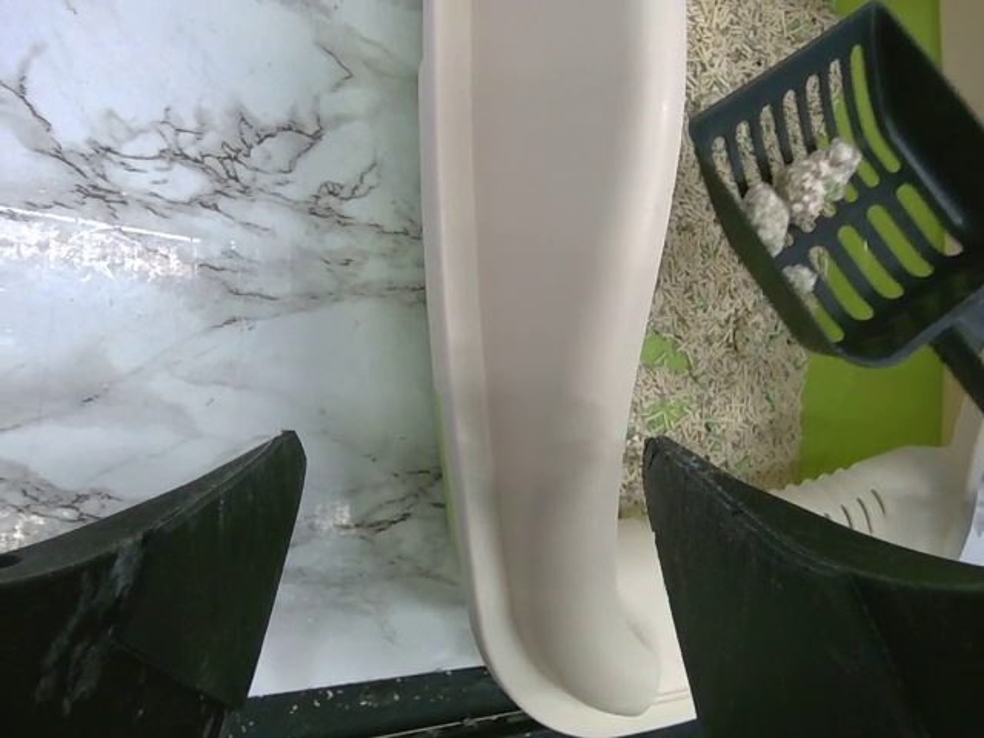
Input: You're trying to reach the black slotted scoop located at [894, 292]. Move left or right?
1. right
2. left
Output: 1
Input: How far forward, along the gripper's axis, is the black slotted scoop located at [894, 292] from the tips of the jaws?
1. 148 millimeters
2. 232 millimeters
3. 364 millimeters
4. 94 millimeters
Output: 4
